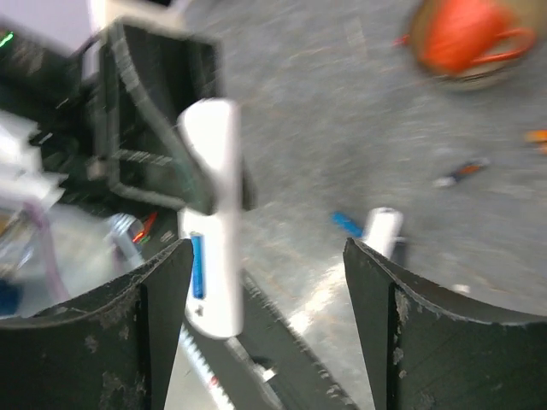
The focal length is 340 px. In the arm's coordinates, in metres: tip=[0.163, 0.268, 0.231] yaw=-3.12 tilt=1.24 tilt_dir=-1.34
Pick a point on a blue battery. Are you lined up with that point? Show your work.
Blue battery: pixel (198, 286)
Where the gripper would land if lowered vertically: (385, 279)
Error right in the picture ≈ -0.066 m
Error up in the picture ≈ -0.014 m
Picture right, in the arm's axes = (cos(yaw), sin(yaw)) = (cos(-3.12), sin(-3.12)) = (-1.000, -0.022)
Picture up, in the arm's axes = (-sin(yaw), cos(yaw)) = (0.022, -1.000)
Move = error right * picture right + error up * picture up = -0.066 * (-1.000, -0.022) + (-0.014) * (0.022, -1.000) = (0.066, 0.015) m
Target = tip + move = (0.163, 0.268) + (0.066, 0.015) = (0.229, 0.283) m
Distance to move = sqrt(0.066^2 + 0.015^2) = 0.068 m
Lined up (within 0.02 m)? 0.068 >= 0.02, so no
